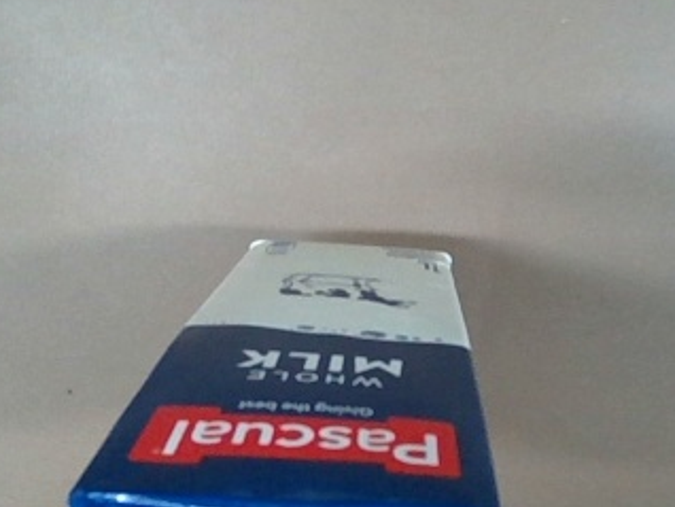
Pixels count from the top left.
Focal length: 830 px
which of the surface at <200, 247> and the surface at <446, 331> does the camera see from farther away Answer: the surface at <200, 247>
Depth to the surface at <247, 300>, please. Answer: 21.9 centimetres
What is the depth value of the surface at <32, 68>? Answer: 36.6 centimetres
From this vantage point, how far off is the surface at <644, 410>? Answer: 37.9 centimetres
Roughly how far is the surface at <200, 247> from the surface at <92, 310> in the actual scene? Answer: 6.0 centimetres
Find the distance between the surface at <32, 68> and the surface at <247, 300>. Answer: 20.5 centimetres
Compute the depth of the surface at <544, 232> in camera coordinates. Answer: 36.9 centimetres
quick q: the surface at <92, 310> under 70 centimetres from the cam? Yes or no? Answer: yes
